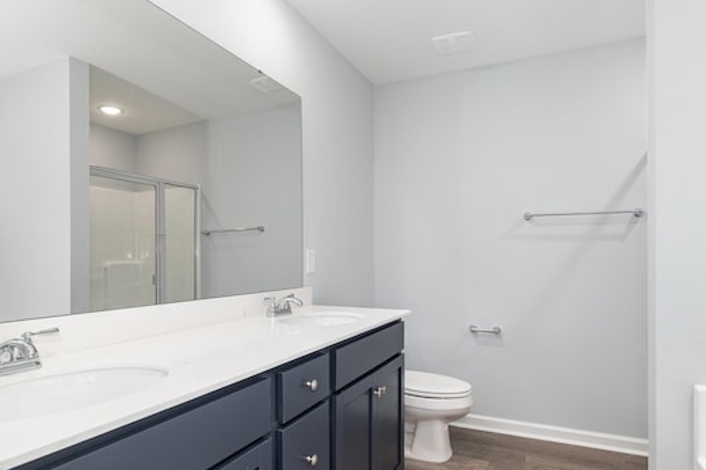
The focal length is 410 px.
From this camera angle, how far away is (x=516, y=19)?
2.20 m

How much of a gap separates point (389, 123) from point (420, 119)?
0.77 feet

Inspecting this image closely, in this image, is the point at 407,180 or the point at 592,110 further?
the point at 407,180

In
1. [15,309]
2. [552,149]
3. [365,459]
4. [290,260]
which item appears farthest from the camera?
[552,149]

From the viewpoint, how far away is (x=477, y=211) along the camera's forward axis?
2688mm

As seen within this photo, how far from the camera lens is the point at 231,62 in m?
1.74

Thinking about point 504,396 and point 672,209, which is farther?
point 504,396

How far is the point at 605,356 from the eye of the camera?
2.36 m

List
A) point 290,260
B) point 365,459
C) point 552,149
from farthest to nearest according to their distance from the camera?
point 552,149 > point 290,260 > point 365,459

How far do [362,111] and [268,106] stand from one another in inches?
40.8

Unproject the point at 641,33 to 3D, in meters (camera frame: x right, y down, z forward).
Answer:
(1.61, -1.13, 2.31)

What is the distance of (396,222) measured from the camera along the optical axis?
292cm

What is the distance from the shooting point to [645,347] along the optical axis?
2.27 metres

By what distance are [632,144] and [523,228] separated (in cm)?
74

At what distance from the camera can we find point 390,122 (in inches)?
117

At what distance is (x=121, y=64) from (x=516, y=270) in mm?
2295

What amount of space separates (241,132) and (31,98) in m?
0.84

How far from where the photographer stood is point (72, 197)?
118cm

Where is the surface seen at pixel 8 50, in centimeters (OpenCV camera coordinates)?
(-88, -47, 107)

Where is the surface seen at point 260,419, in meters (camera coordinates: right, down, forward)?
(-0.23, 0.46, 1.02)

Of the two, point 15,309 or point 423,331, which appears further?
point 423,331

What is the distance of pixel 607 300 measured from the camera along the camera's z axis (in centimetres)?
236

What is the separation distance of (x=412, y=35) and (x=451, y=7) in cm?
30
